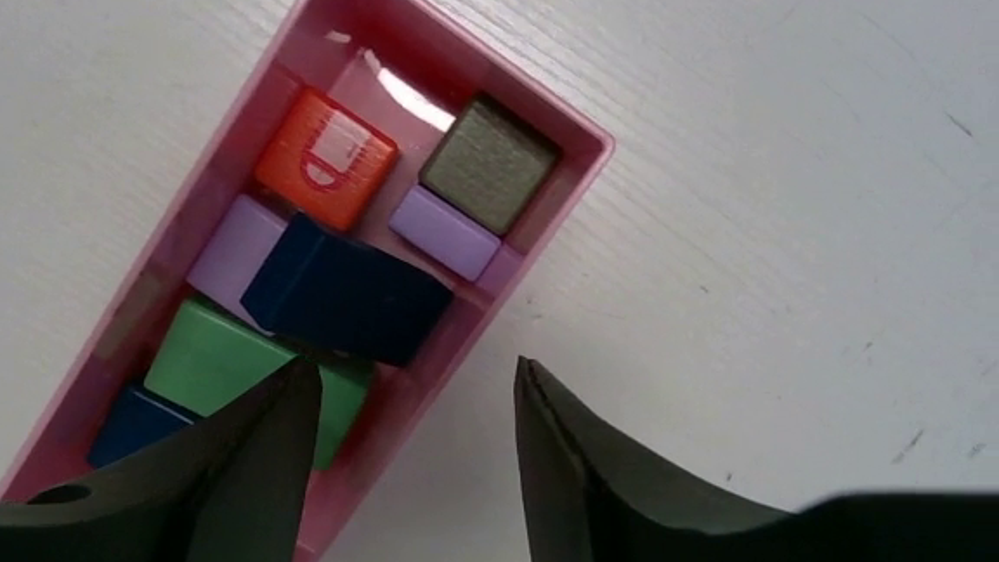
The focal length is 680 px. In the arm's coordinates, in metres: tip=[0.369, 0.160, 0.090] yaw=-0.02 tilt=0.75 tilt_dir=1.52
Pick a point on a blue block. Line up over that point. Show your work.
Blue block: at (330, 290)
Where the gripper would land: (419, 331)
Error right in the image: about -0.022 m
Error up in the image: about 0.015 m
Image right, in the arm's axes = (cos(yaw), sin(yaw)) = (cos(-0.02), sin(-0.02)) = (1.000, -0.020)
Image up, in the arm's axes = (-sin(yaw), cos(yaw)) = (0.020, 1.000)
Move = error right * image right + error up * image up = -0.022 * (1.000, -0.020) + 0.015 * (0.020, 1.000) = (-0.022, 0.015) m
Goal = tip + move = (0.369, 0.160) + (-0.022, 0.015) = (0.347, 0.175) m
Length of the move = sqrt((-0.022)^2 + 0.015^2) = 0.027 m
Lined up before the move (within 0.02 m)? 0.027 >= 0.02, so no
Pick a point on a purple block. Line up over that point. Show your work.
Purple block: at (427, 221)
Where the gripper would land: (419, 331)
Error right in the image: about 0.002 m
Error up in the image: about 0.032 m
Image right, in the arm's axes = (cos(yaw), sin(yaw)) = (cos(-0.02), sin(-0.02)) = (1.000, -0.020)
Image up, in the arm's axes = (-sin(yaw), cos(yaw)) = (0.020, 1.000)
Move = error right * image right + error up * image up = 0.002 * (1.000, -0.020) + 0.032 * (0.020, 1.000) = (0.003, 0.032) m
Goal = tip + move = (0.369, 0.160) + (0.003, 0.032) = (0.372, 0.192) m
Length of the move = sqrt(0.003^2 + 0.032^2) = 0.032 m
Lined up before the move (within 0.02 m)? 0.032 >= 0.02, so no
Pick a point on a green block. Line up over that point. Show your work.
Green block: at (210, 358)
Where the gripper would land: (419, 331)
Error right in the image: about -0.059 m
Error up in the image: about -0.006 m
Image right, in the arm's axes = (cos(yaw), sin(yaw)) = (cos(-0.02), sin(-0.02)) = (1.000, -0.020)
Image up, in the arm's axes = (-sin(yaw), cos(yaw)) = (0.020, 1.000)
Move = error right * image right + error up * image up = -0.059 * (1.000, -0.020) + (-0.006) * (0.020, 1.000) = (-0.059, -0.005) m
Goal = tip + move = (0.369, 0.160) + (-0.059, -0.005) = (0.310, 0.155) m
Length of the move = sqrt((-0.059)^2 + (-0.005)^2) = 0.059 m
Lined up before the move (within 0.02 m)? 0.059 >= 0.02, so no
